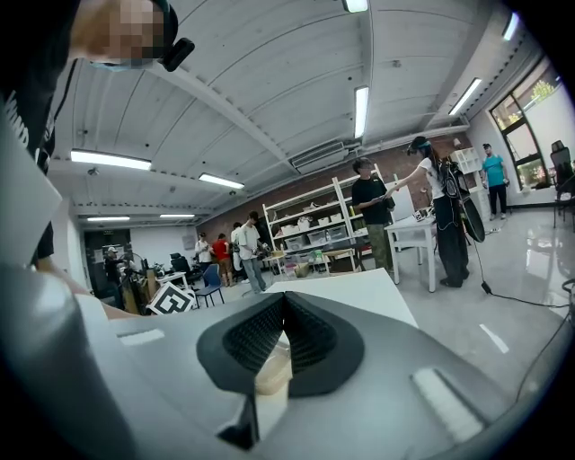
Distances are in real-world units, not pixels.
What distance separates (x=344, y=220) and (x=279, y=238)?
71.27 inches

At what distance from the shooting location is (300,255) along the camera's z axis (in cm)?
312.3

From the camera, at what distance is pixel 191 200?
3.850 m

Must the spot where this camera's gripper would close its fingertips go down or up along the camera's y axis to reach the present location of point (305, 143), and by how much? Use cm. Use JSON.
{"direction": "up", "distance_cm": 192.4}

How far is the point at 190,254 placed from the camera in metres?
4.613

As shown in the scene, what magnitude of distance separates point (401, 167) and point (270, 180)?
3686 mm

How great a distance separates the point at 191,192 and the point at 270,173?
7.719 feet

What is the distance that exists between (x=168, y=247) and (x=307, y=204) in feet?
17.135

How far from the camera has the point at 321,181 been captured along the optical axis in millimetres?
3547

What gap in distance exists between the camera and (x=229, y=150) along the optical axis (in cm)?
230.1

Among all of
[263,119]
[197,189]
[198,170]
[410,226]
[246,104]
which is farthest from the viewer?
[197,189]

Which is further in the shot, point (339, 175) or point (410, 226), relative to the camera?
point (339, 175)

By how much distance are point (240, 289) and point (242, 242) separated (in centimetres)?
131.1

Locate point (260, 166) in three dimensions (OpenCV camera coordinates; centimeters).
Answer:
(-64.3, -154.8, 323.1)

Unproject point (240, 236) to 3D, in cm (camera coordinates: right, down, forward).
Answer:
(-82.3, 16.2, 234.6)

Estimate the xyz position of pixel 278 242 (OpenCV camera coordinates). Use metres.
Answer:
(-0.238, 0.412, 3.839)

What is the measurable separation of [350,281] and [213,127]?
2507 mm

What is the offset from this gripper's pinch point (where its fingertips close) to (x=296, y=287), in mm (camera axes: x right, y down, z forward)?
(54, 236, 519)

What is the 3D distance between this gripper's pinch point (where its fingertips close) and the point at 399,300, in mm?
402

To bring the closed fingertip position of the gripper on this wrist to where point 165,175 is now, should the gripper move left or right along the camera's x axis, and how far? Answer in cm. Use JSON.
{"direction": "left", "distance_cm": 249.7}

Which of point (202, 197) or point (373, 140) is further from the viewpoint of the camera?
point (202, 197)

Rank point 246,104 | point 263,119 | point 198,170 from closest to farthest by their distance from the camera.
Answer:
1. point 246,104
2. point 263,119
3. point 198,170

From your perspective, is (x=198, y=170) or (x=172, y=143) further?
(x=198, y=170)

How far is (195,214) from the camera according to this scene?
13.906 ft

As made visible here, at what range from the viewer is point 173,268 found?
2966mm

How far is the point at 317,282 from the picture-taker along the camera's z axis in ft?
2.019

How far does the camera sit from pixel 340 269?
5.412 ft
